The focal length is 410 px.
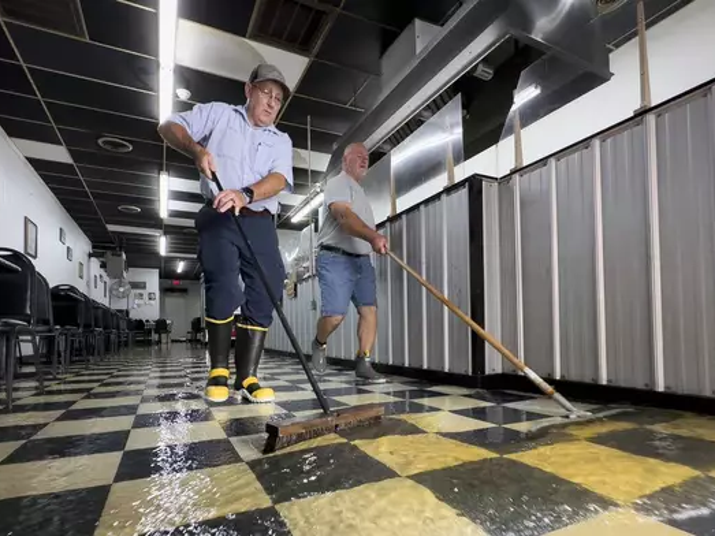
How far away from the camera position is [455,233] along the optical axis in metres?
2.75

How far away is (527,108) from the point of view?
148 inches

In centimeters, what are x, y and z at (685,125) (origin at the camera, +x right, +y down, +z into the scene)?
(131, -57, 176)

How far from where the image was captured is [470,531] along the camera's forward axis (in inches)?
27.5

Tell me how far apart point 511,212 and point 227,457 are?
2.12 meters

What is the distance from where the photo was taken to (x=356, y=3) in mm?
3346

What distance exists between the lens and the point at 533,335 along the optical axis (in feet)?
7.77

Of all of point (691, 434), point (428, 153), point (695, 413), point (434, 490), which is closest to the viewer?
point (434, 490)

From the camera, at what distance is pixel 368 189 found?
4.94 metres

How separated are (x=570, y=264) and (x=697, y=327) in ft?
1.97

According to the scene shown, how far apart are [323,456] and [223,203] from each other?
105 cm

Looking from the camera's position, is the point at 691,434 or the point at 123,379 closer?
the point at 691,434

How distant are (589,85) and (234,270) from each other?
10.8ft

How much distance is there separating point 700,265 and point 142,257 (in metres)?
16.0

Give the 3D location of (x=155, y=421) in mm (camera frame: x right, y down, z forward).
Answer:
(-763, 578, 1494)

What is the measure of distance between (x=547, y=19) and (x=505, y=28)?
1.48 feet

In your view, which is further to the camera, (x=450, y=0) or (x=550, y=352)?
(x=450, y=0)

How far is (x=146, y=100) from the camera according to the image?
463cm

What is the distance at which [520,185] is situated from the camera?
250 centimetres

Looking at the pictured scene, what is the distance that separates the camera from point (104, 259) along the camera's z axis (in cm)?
1301

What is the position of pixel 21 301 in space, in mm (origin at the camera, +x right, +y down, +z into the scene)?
(-1926, 191, 2215)

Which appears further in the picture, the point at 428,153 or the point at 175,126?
the point at 428,153

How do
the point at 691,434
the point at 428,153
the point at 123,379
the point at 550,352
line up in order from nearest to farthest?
the point at 691,434 < the point at 550,352 < the point at 123,379 < the point at 428,153
